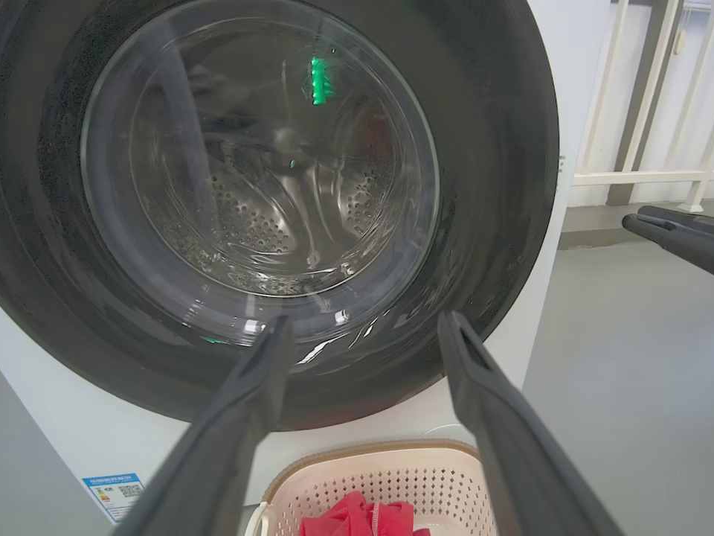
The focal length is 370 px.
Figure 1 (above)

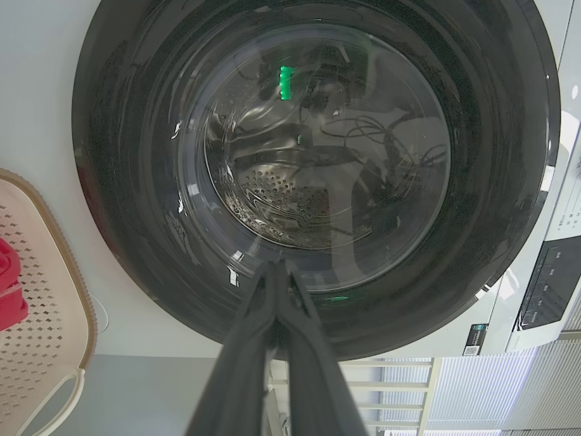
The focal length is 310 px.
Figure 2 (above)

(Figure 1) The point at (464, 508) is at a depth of forty-seven centimetres.
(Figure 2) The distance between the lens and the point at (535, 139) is twenty-six centimetres.
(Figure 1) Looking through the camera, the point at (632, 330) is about eighty-two centimetres away.
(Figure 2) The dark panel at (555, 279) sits thirty-seven centimetres from the camera.
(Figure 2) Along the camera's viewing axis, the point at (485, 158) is twenty-nine centimetres out.
